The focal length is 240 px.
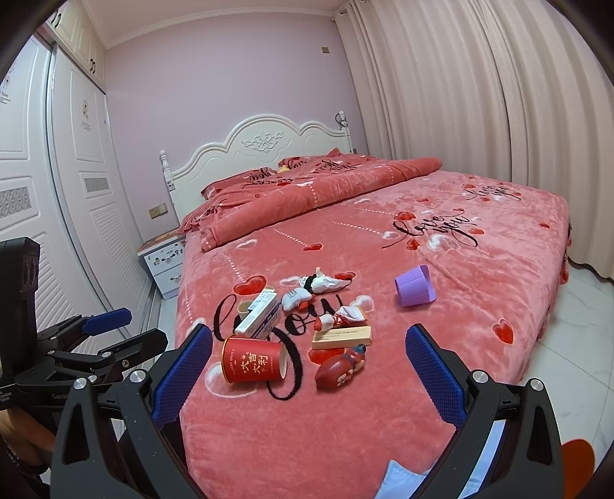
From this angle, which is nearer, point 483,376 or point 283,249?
point 483,376

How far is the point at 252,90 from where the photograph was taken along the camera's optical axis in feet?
5.752

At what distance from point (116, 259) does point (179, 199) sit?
861mm

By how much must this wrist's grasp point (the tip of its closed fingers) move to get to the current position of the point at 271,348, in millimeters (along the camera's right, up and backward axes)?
(-47, -80, -171)

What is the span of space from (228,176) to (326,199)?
1.252 m

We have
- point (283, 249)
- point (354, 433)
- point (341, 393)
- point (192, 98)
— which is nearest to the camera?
point (354, 433)

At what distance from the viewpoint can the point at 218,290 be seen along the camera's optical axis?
59.2cm

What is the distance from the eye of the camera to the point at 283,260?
68.2 cm

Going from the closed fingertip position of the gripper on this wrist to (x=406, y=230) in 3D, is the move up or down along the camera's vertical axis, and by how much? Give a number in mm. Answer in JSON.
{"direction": "up", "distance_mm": 131}

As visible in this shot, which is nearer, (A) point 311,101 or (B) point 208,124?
(B) point 208,124

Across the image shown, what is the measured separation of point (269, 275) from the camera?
616 mm

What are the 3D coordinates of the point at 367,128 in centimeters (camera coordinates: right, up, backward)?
(66.8, 144.3, -223.6)

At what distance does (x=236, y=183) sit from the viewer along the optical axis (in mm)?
1887

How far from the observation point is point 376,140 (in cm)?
221.1

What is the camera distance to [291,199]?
1032 millimetres

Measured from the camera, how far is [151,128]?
148.7 centimetres

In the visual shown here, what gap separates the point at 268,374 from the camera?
0.941ft

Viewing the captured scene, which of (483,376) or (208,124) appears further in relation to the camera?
(208,124)

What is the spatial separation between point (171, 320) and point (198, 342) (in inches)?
66.00

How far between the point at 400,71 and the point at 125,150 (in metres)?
2.541

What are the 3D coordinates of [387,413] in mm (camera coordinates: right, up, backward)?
(97, -183, -229)

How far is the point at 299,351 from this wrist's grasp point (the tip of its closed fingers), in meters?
0.255

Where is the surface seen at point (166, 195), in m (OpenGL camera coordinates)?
(-1.226, 0.579, -1.773)

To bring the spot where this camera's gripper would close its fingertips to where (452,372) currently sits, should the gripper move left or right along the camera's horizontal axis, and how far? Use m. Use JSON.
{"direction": "right", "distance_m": 0.056}

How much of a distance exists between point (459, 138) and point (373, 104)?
1004mm

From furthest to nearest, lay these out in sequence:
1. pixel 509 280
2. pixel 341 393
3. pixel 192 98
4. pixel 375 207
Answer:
pixel 192 98 → pixel 375 207 → pixel 509 280 → pixel 341 393

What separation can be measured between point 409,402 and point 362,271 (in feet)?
1.092
